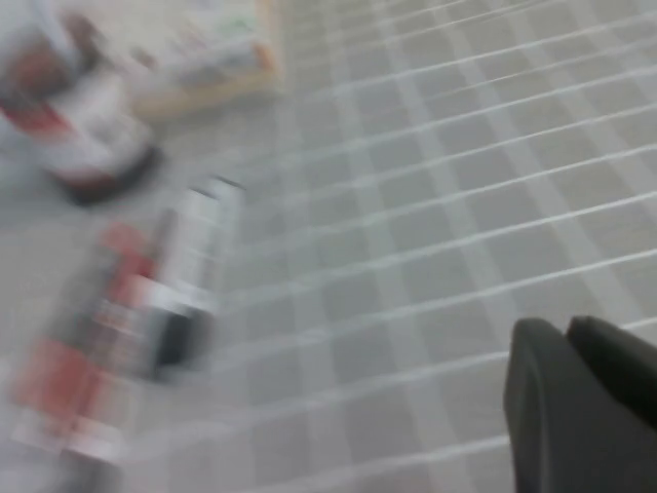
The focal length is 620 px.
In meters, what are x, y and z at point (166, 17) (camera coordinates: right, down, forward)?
(-0.137, -0.210, 0.557)

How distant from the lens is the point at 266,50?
510mm

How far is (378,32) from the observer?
566 millimetres

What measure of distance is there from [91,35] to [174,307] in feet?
0.73

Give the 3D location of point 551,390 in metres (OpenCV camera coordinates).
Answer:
(0.033, 0.019, 0.088)

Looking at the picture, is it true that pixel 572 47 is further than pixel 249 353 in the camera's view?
Yes

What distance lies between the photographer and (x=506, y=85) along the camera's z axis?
0.44 m

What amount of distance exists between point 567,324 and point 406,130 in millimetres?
200

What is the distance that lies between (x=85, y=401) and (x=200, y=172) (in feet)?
0.66

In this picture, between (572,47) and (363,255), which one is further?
(572,47)

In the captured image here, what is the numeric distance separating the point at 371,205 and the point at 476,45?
0.20m

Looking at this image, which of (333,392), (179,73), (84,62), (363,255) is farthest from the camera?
(179,73)

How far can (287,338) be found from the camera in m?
0.33

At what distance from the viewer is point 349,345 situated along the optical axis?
31.0cm

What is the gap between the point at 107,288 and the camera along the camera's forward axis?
1.315ft

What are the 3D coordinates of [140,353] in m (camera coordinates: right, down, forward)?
(-0.102, 0.057, 0.352)

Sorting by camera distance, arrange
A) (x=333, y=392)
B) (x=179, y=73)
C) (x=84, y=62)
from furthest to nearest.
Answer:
(x=179, y=73) → (x=84, y=62) → (x=333, y=392)

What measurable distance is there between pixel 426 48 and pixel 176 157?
0.734ft

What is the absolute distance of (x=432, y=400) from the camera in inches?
10.76

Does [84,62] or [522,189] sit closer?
[522,189]

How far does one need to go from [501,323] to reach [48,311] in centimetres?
28.7

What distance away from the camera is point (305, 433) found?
0.28 m

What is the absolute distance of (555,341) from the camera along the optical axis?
4.04 inches
